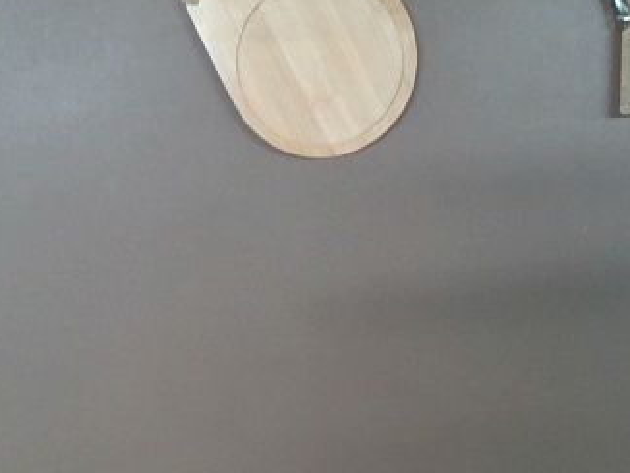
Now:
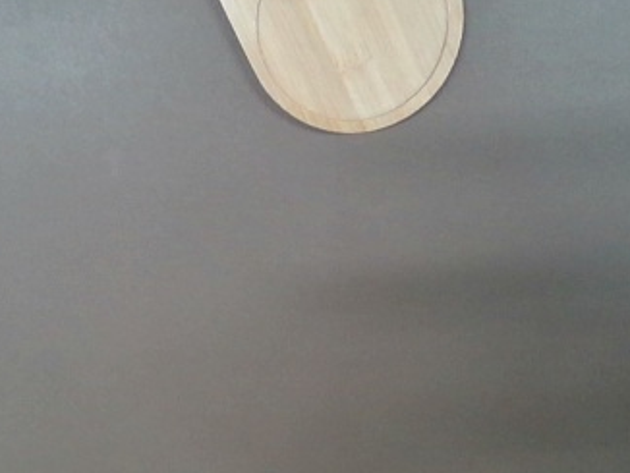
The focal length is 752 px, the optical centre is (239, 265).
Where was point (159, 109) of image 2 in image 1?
[152, 139]
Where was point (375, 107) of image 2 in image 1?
[343, 134]
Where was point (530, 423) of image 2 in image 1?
[493, 417]
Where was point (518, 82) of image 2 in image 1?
[469, 110]
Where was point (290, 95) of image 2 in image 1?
[267, 125]
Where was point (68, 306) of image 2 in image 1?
[73, 317]
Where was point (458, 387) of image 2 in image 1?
[427, 385]
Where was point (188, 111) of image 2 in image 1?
[177, 141]
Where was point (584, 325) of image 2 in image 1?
[538, 326]
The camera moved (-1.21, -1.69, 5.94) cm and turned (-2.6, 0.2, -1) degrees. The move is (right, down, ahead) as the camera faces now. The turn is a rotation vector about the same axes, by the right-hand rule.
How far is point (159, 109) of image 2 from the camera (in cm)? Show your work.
In image 1: (152, 139)
Lens distortion: small
With the camera's turn undone = (152, 139) rotated by (2.6, -0.2, 1) degrees = (151, 102)
Parallax in x = 151 - 159 = -8 px, too small to triangulate
Estimated depth ~ 49.4 cm
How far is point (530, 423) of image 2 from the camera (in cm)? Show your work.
In image 1: (493, 417)
Lens distortion: small
With the camera's turn undone = (493, 417) rotated by (2.6, -0.2, 1) degrees = (486, 386)
Parallax in x = 486 - 530 = -44 px
Pixels from centre = 486 - 239 = 247 px
Depth = (focal length * move right - pixels from centre * move ahead) / parallax = (752 * (-1.21) - 247 * 5.94) / (-44) = (-909.92 - 1467.18) / (-44) = -2377.1 / (-44) = 54.0 cm
